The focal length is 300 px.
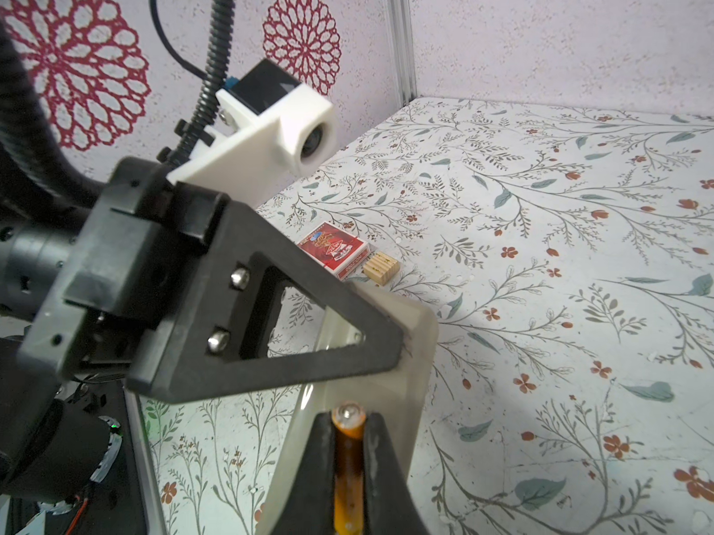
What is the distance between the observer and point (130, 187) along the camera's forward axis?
0.09 m

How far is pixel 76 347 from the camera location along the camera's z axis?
0.08 meters

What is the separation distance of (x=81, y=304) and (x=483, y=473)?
23.7 cm

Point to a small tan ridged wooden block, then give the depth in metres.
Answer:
(381,269), 0.341 metres

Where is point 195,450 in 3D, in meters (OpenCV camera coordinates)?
(-0.144, 0.152, 0.267)

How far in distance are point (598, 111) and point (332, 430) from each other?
59.1cm

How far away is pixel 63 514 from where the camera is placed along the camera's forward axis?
0.25 metres

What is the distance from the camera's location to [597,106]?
19.57 inches

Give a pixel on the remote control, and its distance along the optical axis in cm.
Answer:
(392, 384), 11.6 cm

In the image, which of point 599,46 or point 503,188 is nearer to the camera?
point 503,188

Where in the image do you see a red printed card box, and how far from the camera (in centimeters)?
(332, 248), 37.5 centimeters

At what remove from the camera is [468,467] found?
0.691ft

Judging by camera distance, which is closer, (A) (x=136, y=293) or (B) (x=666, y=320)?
(A) (x=136, y=293)

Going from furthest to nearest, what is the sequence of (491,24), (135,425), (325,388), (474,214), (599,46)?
(491,24), (599,46), (474,214), (135,425), (325,388)

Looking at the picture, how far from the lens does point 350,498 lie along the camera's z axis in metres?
0.09

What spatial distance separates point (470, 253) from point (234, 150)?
10.94 inches

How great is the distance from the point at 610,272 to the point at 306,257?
0.990 ft

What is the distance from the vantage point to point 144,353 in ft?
0.31

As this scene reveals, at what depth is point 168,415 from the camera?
0.30 metres

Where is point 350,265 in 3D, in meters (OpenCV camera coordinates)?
(-0.009, -0.003, 0.357)
